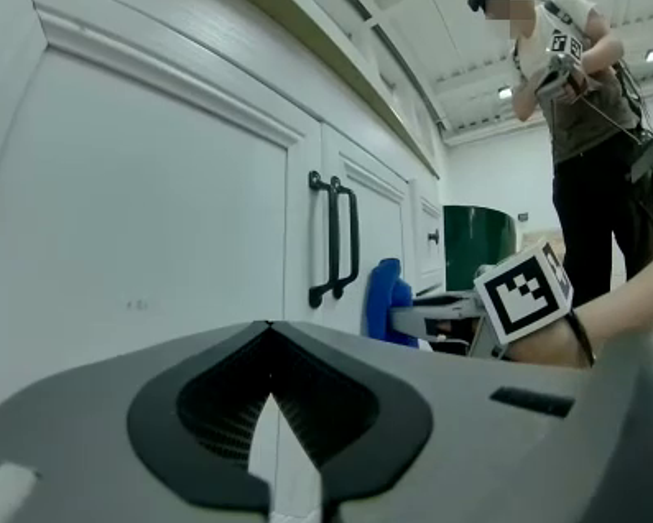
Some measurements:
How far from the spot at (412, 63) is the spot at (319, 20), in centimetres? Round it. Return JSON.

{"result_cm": 323}

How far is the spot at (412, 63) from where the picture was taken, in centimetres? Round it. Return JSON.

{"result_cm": 242}

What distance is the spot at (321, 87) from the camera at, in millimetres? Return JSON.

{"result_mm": 244}

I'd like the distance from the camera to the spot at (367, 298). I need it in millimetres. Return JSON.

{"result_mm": 318}

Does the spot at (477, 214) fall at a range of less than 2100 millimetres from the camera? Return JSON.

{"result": true}

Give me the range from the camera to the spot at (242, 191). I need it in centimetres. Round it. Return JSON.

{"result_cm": 16}

